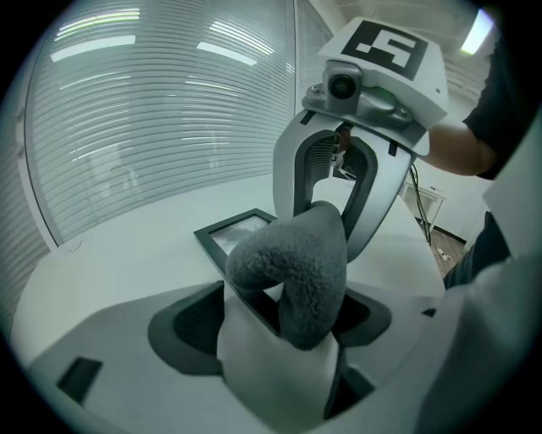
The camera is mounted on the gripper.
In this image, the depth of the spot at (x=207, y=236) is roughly 154 mm.
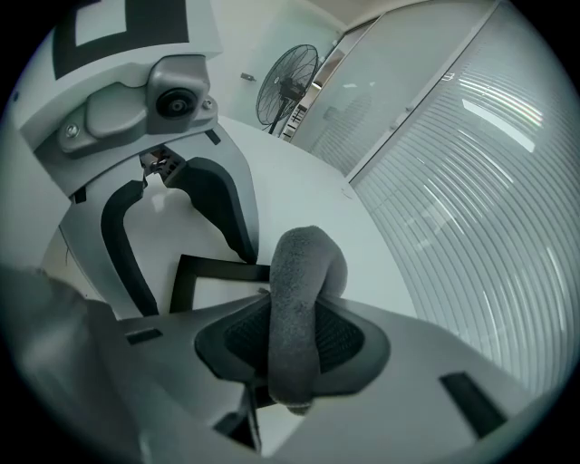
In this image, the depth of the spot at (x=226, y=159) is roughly 79 mm.
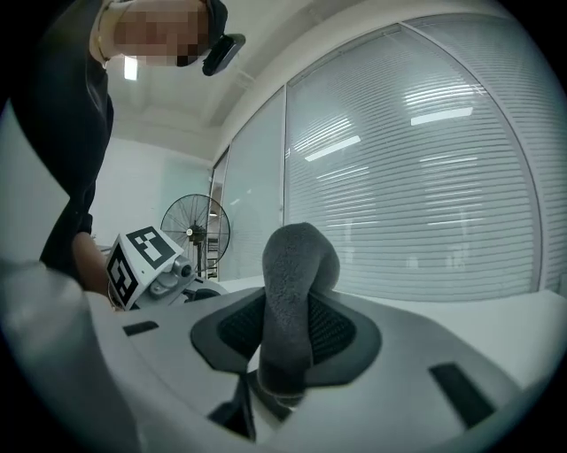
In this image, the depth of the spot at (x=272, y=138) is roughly 861 mm.
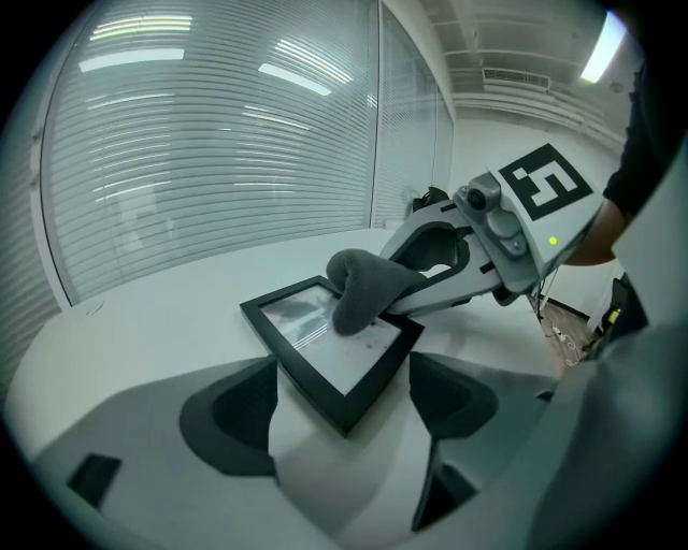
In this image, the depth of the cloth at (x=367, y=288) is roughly 117 mm.
